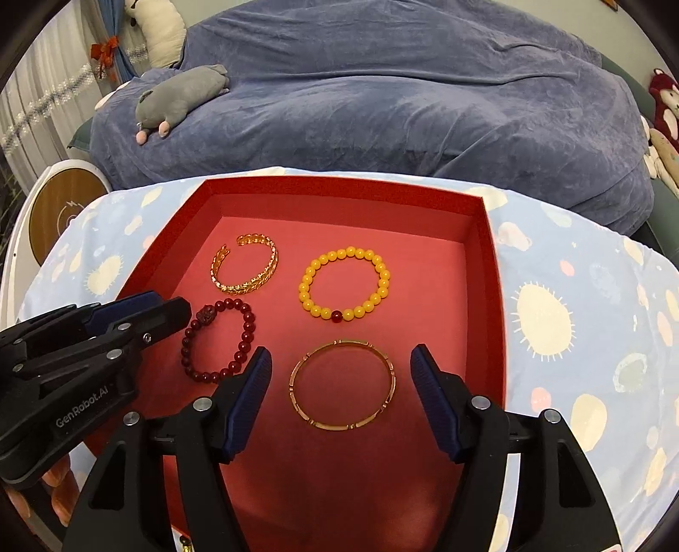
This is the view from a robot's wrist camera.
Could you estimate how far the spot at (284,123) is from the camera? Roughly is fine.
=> 24 inches.
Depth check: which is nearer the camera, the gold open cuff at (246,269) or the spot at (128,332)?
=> The spot at (128,332).
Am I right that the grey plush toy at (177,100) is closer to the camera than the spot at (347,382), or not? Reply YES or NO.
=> NO.
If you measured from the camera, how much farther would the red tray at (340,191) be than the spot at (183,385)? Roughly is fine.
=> 2 inches.
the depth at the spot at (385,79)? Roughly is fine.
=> 27 inches.
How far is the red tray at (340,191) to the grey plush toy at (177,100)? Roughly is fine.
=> 36 inches.
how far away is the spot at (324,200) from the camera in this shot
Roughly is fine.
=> 8 inches.
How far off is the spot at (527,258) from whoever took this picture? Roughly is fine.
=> 7 inches.
